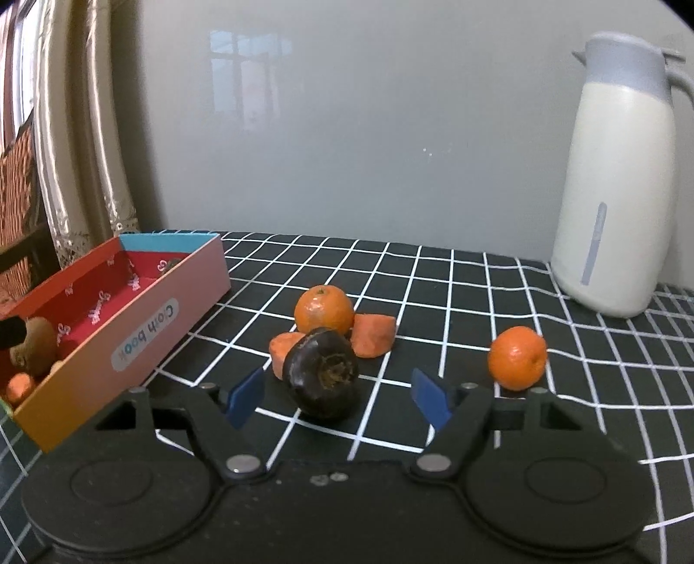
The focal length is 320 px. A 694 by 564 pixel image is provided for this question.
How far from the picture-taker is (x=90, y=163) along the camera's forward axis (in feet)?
1.49

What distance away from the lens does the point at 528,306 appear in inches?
9.89

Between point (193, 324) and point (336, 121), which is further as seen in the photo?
point (336, 121)

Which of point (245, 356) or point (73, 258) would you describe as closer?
point (245, 356)

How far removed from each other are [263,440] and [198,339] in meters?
0.11

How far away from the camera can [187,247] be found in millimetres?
296

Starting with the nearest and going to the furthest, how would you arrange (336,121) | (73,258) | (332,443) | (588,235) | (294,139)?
(332,443) → (588,235) → (336,121) → (294,139) → (73,258)

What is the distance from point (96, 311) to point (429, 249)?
0.38 meters

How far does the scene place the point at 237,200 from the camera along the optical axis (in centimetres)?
47.8

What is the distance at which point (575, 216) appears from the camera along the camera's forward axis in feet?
0.75

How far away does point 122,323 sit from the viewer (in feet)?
0.57

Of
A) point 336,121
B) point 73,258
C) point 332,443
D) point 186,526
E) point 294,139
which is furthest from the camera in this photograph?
point 73,258

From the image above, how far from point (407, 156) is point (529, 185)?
15.2 centimetres

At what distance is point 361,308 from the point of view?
270mm

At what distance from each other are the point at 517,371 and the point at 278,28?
468 mm

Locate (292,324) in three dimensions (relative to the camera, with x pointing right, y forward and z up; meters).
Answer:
(-0.037, 0.254, -0.024)

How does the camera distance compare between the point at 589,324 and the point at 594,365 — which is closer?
the point at 594,365

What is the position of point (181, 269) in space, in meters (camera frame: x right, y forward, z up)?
(-0.123, 0.229, 0.019)

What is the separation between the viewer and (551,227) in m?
0.33

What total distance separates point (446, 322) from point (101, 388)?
25.0 centimetres

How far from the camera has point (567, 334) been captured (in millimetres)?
214

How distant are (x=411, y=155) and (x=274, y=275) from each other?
214 millimetres

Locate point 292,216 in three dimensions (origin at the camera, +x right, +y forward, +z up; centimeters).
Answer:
(-6.8, 45.5, 11.1)
